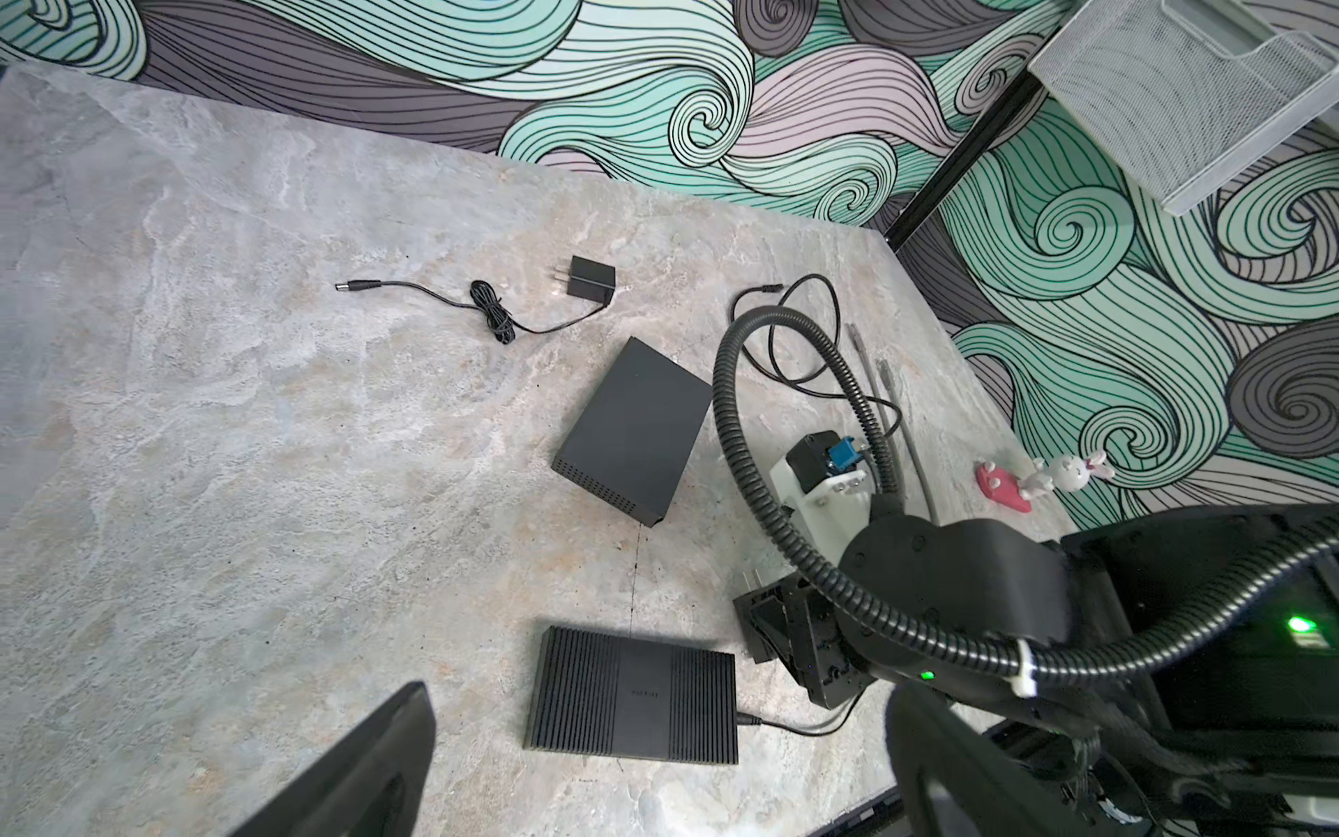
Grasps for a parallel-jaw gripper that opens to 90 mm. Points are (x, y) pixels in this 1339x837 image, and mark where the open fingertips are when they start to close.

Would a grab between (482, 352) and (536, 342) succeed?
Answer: No

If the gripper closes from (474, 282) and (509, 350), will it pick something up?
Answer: Yes

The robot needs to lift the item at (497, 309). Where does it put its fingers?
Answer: [[470, 326], [522, 317]]

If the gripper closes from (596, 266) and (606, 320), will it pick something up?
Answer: Yes

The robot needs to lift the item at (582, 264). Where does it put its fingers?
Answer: [[558, 277], [619, 302]]

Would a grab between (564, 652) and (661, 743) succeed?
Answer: No

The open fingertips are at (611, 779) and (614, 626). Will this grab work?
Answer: Yes

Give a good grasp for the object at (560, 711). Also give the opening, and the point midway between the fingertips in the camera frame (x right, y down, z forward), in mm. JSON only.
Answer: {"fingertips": [[627, 778], [637, 630]], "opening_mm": 87, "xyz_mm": [-19, 177, 331]}

